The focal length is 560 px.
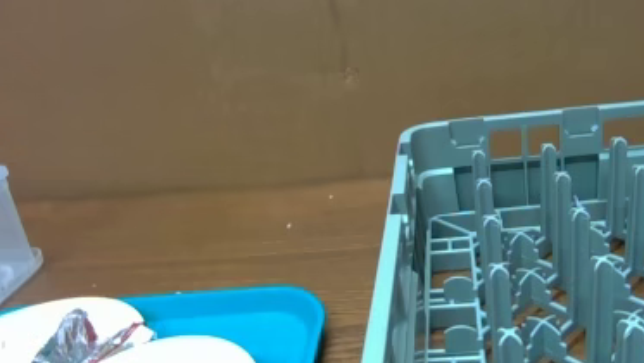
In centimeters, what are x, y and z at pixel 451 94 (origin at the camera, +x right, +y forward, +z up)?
(13.8, 58.3, 9.2)

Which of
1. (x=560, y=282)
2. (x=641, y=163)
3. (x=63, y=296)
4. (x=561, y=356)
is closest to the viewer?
(x=561, y=356)

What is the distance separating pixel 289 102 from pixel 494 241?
361mm

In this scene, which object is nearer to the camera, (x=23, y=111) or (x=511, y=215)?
(x=511, y=215)

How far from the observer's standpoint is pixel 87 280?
0.557m

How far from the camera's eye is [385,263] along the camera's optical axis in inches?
11.34

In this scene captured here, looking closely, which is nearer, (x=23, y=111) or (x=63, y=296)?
(x=63, y=296)

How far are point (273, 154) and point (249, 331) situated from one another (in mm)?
278

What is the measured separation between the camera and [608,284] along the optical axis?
0.856ft

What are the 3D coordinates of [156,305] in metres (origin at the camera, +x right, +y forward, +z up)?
(-0.128, 0.465, -0.098)

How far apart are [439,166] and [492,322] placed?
219mm

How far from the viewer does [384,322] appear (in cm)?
24.3

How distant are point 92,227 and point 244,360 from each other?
41.4cm

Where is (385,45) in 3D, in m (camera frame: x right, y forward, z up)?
(0.068, 0.581, 0.140)

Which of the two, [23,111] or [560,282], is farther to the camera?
[23,111]

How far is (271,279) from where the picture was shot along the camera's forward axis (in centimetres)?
49.2

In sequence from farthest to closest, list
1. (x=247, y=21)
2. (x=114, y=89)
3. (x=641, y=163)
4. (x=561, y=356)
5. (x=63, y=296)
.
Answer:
(x=114, y=89) → (x=247, y=21) → (x=63, y=296) → (x=641, y=163) → (x=561, y=356)

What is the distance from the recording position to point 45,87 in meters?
0.701

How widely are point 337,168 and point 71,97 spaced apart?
0.317 m

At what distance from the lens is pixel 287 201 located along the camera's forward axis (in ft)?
2.091

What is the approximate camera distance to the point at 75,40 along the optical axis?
66.5cm

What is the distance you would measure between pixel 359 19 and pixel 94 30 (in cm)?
29.3

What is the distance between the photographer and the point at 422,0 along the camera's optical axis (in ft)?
1.814
